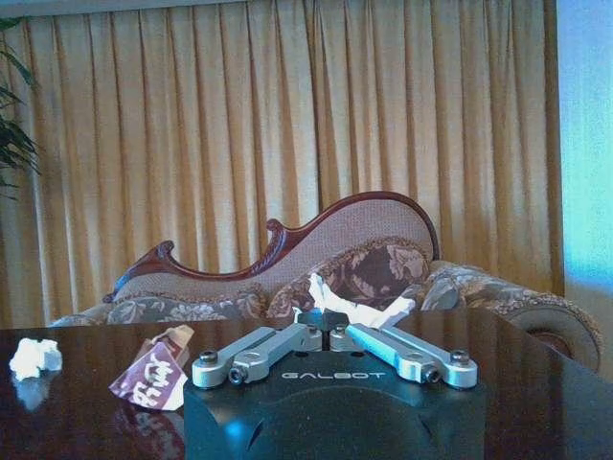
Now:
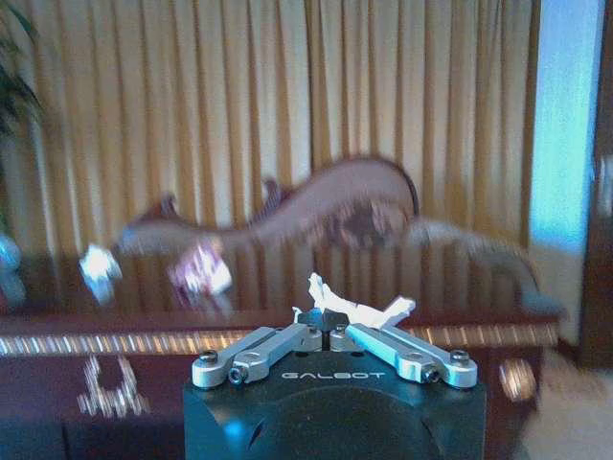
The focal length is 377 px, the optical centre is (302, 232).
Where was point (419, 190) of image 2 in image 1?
[437, 229]
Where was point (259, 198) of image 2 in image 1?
[264, 245]
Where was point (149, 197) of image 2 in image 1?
[149, 247]
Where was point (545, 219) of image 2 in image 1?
[583, 259]
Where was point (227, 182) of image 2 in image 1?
[230, 225]
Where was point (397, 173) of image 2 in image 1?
[412, 210]
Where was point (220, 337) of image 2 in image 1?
out of view
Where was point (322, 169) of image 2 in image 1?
[330, 207]
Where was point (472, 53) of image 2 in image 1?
[485, 83]
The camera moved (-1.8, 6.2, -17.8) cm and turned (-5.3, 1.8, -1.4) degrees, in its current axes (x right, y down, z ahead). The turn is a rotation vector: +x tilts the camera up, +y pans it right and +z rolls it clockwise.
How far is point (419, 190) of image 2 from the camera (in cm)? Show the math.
Match in image 1: (437, 229)
Lens distortion: small
With the camera's turn undone = (437, 229) rotated by (5.3, -1.8, 1.4) degrees = (425, 197)
Shift in y = 197 - 190 = 7 px, too small to triangulate
Estimated depth ≈ 261.9 cm
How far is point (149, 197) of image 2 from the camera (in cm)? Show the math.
Match in image 1: (149, 247)
Lens distortion: small
With the camera's turn undone = (149, 247) rotated by (5.3, -1.8, 1.4) degrees = (135, 208)
Shift in x = 135 - 149 = -14 px
Pixels from centre = 135 - 302 = -167 px
Depth = (focal length * move right - pixels from centre * move ahead) / shift = (377 * (-1.8) - (-167) * (-17.8)) / (-14) = (-678.6 - 2972.6) / (-14) = -3651.2 / (-14) = 260.8 cm
